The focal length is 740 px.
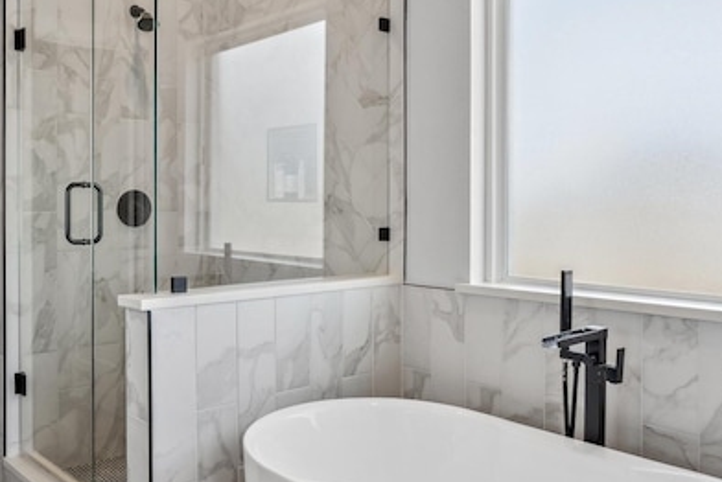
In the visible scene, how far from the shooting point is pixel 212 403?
2.10 metres

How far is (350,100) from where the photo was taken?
265 cm

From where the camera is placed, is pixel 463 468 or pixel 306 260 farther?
pixel 306 260

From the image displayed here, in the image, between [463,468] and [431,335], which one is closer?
[463,468]

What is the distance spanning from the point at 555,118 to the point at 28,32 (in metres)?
2.06

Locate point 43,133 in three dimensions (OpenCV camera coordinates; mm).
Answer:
(-1265, -428, 2809)

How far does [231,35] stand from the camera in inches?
93.3

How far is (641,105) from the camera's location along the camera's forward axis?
2138mm

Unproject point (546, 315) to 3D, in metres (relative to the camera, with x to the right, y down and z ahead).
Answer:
(0.54, 0.22, 2.26)

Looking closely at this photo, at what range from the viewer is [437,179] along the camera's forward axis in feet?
8.35

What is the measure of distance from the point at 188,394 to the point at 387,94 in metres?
1.30

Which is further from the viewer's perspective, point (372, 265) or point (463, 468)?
point (372, 265)

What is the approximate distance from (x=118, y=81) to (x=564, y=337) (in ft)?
5.21

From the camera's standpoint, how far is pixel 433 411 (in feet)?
7.31

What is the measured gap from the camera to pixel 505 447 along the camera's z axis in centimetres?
207

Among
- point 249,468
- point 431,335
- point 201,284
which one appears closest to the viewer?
point 249,468

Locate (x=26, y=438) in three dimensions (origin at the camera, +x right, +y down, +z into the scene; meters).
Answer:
(-1.38, 0.82, 2.97)

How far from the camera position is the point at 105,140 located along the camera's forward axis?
2.44 metres

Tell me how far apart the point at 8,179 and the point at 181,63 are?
1226 millimetres

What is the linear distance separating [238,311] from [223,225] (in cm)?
32

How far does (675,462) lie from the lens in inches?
79.5

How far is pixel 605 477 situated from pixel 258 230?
4.05ft

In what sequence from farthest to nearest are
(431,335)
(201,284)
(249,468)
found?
(431,335), (201,284), (249,468)
